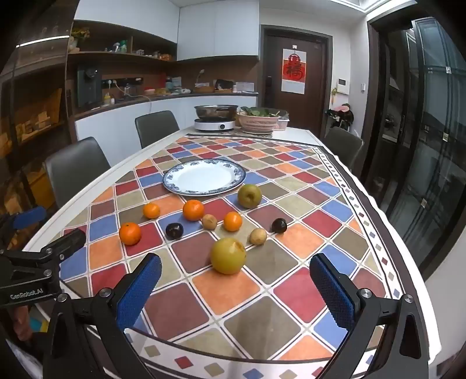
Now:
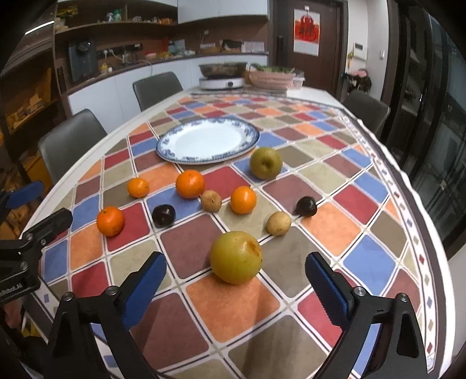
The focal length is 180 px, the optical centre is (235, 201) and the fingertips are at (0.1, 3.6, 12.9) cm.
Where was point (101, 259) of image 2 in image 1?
[121, 261]
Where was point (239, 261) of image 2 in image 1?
[230, 254]
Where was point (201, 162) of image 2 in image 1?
[200, 195]
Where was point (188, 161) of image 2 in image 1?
[190, 193]
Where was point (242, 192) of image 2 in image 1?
[232, 216]
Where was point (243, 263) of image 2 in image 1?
[233, 256]
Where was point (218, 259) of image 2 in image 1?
[215, 257]
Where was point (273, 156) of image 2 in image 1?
[255, 191]
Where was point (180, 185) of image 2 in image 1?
[186, 210]
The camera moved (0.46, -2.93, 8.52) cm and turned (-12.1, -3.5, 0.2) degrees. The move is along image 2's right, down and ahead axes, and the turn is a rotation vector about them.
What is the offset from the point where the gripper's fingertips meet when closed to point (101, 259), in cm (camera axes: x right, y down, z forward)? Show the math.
In image 1: (121, 261)
Lens distortion: too large to triangulate
Depth ≈ 17.3 cm
Right of the camera ≈ -17.0 cm
Down from the camera ≈ 7.4 cm
From the fingertips = (right, down, depth) − fingertips = (-17.0, 7.4, 17.3) − (0.1, 3.6, 12.9) = (-17.1, 3.8, 4.4) cm
Would closing now pinch that exact spot? no
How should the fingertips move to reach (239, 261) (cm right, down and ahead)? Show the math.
In image 1: (230, 254)
Lens distortion: small
Corrected for the turn = (230, 254) rotated by (12.1, 3.5, -0.2) degrees = (241, 215)
Parallax in y = 215 − 261 = -46 px
Pixels from centre = 215 − 201 = 14 px
Depth = (focal length × move down − pixels from centre × move ahead) / parallax = (180 × (-2.93) − 14 × 8.52) / (-46) = (-527.4 − 119.28) / (-46) = -646.68 / (-46) = 14.1 cm
Right of the camera ≈ 0.3 cm
Down from the camera ≈ 4.9 cm
From the fingertips = (right, down, depth) − fingertips = (0.3, 4.9, 14.1) − (0.1, 3.6, 12.9) = (0.2, 1.3, 1.2) cm
Would closing now pinch that exact spot? maybe
